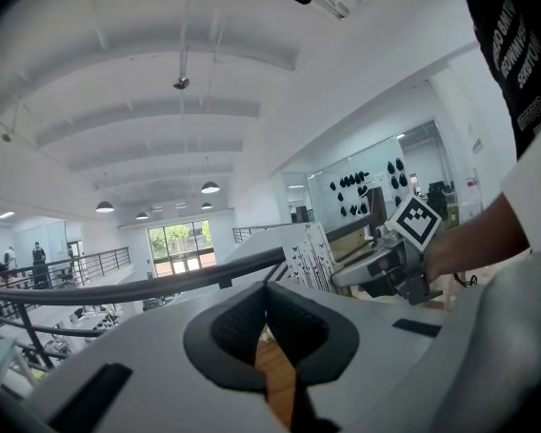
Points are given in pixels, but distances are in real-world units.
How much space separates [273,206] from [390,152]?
300.1 cm

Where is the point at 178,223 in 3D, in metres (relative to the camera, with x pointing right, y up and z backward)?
(-4.028, -0.316, -5.638)

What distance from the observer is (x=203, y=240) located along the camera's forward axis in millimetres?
6055

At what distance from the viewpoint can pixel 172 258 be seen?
5.52 metres

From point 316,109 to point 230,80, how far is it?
1.71 metres

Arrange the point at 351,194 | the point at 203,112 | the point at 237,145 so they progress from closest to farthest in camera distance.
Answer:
1. the point at 203,112
2. the point at 351,194
3. the point at 237,145

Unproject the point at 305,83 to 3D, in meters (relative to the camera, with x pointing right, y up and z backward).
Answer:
(0.573, 2.083, -1.734)

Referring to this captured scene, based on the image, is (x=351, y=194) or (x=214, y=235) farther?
(x=214, y=235)

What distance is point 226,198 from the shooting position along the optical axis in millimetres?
6448

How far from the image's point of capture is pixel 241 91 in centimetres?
232.3

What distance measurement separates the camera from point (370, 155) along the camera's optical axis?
9.250 feet

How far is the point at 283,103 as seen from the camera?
227.1 centimetres

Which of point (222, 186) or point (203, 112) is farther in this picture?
point (222, 186)

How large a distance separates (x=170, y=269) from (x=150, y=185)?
12.703 ft

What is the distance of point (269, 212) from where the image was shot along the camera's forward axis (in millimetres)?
4033

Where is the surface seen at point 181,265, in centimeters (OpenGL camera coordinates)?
(-397.2, -222.2, -565.0)

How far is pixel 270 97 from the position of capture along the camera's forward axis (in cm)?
250.7

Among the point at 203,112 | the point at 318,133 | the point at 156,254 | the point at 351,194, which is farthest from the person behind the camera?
the point at 156,254

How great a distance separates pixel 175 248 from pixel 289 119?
6435mm

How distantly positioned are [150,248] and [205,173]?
166.02 inches

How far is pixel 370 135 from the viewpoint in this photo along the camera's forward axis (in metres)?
2.45

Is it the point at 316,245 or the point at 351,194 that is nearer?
the point at 316,245

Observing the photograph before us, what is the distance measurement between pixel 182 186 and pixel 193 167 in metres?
1.28
